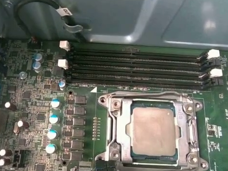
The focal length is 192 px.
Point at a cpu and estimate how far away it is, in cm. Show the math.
Location: (154, 131)
Edges: (151, 107), (151, 155)
Apparent size = 155 - 107 = 48 px
Actual size ~ 4.3 cm
Depth = focal length * actual size / apparent size = 192 * 4.3 / 48 = 17.2 cm
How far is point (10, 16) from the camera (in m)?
0.166
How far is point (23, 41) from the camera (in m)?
0.204
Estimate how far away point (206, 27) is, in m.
0.174
